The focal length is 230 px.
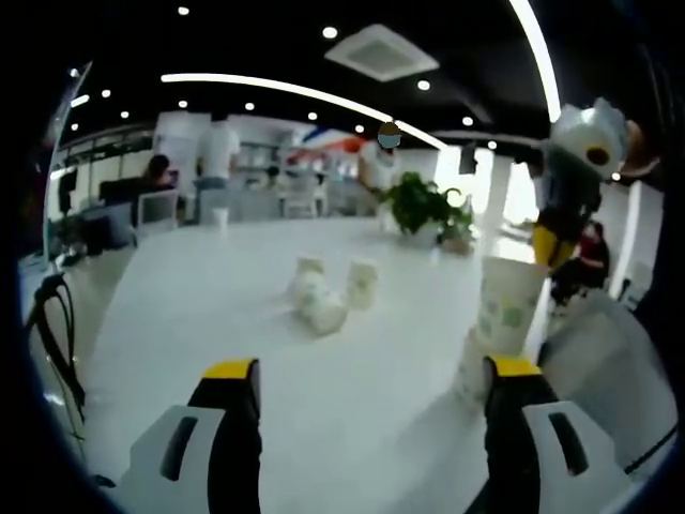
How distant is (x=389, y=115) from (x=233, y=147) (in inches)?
145.96

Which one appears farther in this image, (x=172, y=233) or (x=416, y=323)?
(x=172, y=233)

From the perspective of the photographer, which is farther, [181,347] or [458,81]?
[458,81]

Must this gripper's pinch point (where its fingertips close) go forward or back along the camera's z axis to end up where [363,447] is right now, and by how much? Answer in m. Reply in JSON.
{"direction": "forward", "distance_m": 0.042}

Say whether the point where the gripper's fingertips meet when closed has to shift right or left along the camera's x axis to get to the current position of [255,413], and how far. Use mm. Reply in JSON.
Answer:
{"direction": "left", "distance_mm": 45}

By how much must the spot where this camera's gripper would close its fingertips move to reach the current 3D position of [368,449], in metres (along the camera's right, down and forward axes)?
(0.003, 0.127, 0.040)

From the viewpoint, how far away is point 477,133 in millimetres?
3841

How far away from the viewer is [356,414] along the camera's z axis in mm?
204

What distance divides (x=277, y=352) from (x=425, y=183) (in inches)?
33.70

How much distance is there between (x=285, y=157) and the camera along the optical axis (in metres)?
4.497

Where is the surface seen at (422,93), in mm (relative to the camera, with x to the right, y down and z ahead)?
(942, -2933, 3069)

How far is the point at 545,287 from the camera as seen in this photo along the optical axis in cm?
66.3

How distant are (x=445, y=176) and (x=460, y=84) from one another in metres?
2.776

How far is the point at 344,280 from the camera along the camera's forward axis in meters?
0.532

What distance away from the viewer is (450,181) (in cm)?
504.4

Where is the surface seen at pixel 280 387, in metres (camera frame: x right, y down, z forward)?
(-0.100, 0.143, 0.221)

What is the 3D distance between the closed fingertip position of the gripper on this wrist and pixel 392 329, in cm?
25.4

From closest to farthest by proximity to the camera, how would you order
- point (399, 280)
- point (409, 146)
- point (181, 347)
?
1. point (181, 347)
2. point (399, 280)
3. point (409, 146)

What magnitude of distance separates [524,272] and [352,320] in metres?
0.286

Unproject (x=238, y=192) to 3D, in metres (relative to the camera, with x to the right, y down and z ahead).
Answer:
(-0.654, -0.358, 0.976)

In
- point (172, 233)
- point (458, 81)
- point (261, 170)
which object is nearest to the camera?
point (172, 233)

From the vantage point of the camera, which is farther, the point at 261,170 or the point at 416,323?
the point at 261,170

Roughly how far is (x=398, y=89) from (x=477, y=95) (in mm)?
1356

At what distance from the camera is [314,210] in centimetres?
305.1

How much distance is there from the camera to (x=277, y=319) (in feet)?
1.136

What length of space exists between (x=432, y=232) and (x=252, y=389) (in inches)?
36.36

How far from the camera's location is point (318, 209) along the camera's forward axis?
10.099 feet
